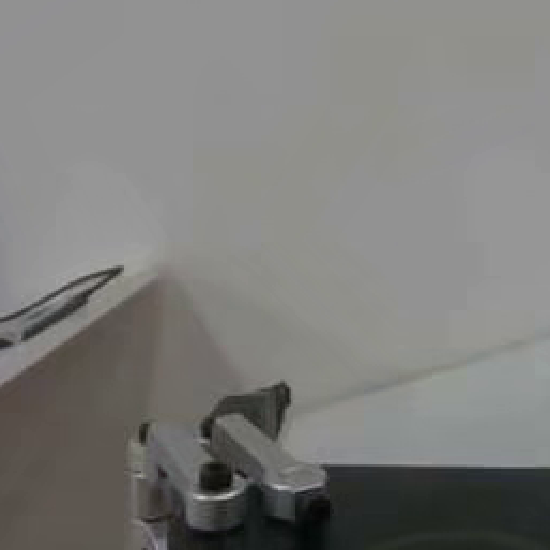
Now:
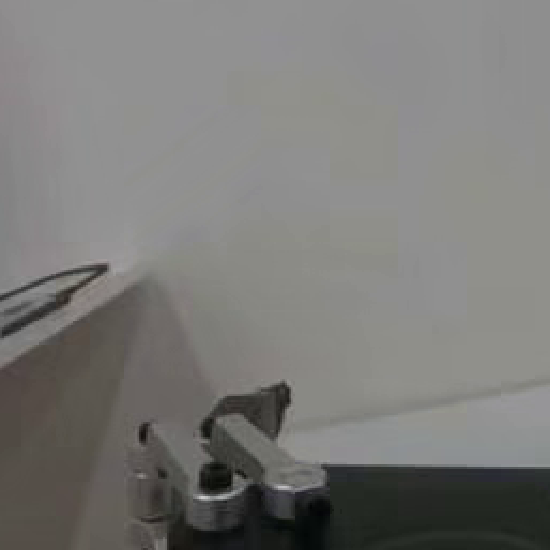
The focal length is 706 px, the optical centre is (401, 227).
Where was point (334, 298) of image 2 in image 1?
[344, 274]
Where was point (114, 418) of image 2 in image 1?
[148, 406]
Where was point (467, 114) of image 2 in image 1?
[449, 79]
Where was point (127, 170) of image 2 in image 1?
[131, 174]
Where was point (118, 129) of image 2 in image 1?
[118, 136]
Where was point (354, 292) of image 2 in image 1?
[362, 266]
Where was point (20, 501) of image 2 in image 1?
[73, 503]
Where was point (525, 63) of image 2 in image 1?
[499, 21]
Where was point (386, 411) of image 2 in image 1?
[407, 378]
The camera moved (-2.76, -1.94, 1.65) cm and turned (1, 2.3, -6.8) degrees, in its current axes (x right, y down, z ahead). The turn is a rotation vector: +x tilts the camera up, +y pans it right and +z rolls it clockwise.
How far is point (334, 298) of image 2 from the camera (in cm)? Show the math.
Match in image 1: (344, 274)
Lens distortion: small
With the camera's turn undone = (344, 274) rotated by (-1, -2.3, 6.8) degrees = (309, 278)
Disparity in x = 309 - 334 = -25 px
Pixels from centre = 309 - 401 = -92 px
Depth = (focal length * move right - pixels from centre * move ahead) / disparity = (706 * (-2.76) - (-92) * 1.65) / (-25) = (-1948.56 - (-151.8)) / (-25) = -1796.76 / (-25) = 71.9 cm
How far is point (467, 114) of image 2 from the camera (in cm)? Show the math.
Match in image 1: (449, 79)
Lens distortion: small
With the camera's turn undone = (449, 79) rotated by (-1, -2.3, 6.8) degrees = (437, 97)
Disparity in x = 437 - 467 = -30 px
Pixels from centre = 437 - 401 = 36 px
Depth = (focal length * move right - pixels from centre * move ahead) / disparity = (706 * (-2.76) - 36 * 1.65) / (-30) = (-1948.56 - 59.4) / (-30) = -2007.96 / (-30) = 66.9 cm
